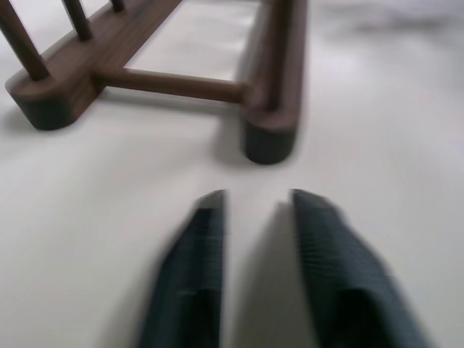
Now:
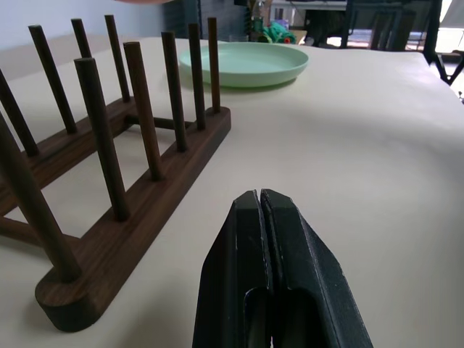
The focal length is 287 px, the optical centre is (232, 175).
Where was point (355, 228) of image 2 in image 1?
[369, 61]
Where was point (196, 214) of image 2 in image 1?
[209, 58]
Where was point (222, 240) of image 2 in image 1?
on the gripper
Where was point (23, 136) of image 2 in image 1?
out of view
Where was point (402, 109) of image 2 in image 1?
out of view
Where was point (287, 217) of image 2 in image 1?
on the gripper
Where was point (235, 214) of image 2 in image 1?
on the gripper
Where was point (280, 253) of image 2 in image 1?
on the gripper
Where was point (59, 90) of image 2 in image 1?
out of view
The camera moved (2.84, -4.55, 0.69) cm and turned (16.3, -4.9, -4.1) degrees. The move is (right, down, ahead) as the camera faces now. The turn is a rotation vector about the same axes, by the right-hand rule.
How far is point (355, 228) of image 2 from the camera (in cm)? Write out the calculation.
Same point in image 1: (369, 61)
Lens distortion: small
With the camera's turn undone = (369, 61) rotated by (-16.3, 4.9, 4.1) degrees = (395, 156)
Shift in y = 156 - 228 = -72 px
Pixels from centre = 156 - 175 = -19 px
Depth = (focal length * move down - pixels from centre * move ahead) / shift = (287 * (-4.55) - (-19) * 0.69) / (-72) = (-1305.85 - (-13.11)) / (-72) = -1292.74 / (-72) = 18.0 cm
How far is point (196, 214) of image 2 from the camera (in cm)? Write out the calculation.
Same point in image 1: (209, 58)
Lens distortion: small
With the camera's turn undone = (209, 58) rotated by (-16.3, 4.9, 4.1) degrees = (239, 145)
Shift in y = 145 - 214 = -69 px
Pixels from centre = 145 - 175 = -30 px
Depth = (focal length * move down - pixels from centre * move ahead) / shift = (287 * (-4.55) - (-30) * 0.69) / (-69) = (-1305.85 - (-20.7)) / (-69) = -1285.15 / (-69) = 18.6 cm
